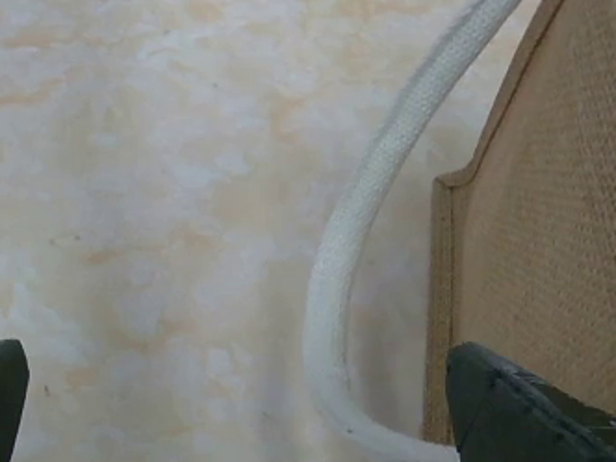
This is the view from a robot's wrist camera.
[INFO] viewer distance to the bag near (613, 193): 15.8 centimeters
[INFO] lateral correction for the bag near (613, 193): right
